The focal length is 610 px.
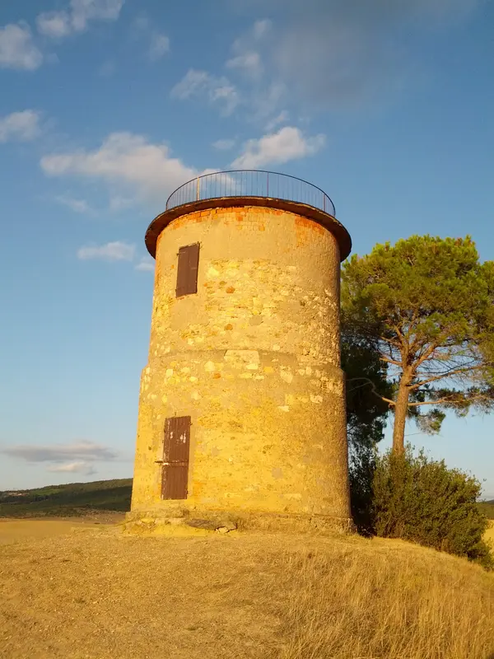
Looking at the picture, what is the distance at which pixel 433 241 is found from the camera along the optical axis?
18719 mm

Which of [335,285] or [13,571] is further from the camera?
[335,285]

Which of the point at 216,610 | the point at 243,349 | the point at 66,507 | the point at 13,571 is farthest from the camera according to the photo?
the point at 66,507

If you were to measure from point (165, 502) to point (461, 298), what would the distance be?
10.3 meters

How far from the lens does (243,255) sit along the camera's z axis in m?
13.5

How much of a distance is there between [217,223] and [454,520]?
371 inches

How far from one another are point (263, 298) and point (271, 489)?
4.01m

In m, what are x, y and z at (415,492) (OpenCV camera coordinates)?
(4.25, 4.10, 15.41)

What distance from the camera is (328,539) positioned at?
1184cm

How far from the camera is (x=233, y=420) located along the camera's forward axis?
40.7 ft

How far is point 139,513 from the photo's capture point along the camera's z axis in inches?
498

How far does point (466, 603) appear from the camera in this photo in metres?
8.72

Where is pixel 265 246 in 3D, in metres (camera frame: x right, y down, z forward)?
(0.41, -1.84, 13.61)

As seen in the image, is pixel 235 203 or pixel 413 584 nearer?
pixel 413 584

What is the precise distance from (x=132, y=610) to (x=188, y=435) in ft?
18.3

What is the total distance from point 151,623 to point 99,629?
54 centimetres

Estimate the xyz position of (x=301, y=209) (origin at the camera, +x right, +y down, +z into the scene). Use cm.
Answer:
(126, -276, 1409)

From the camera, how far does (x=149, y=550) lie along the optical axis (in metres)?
9.95

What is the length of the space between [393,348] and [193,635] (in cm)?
1474

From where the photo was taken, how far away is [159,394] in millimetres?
13352

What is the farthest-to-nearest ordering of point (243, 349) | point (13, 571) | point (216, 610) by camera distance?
point (243, 349) > point (13, 571) > point (216, 610)

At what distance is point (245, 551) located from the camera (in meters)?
9.45
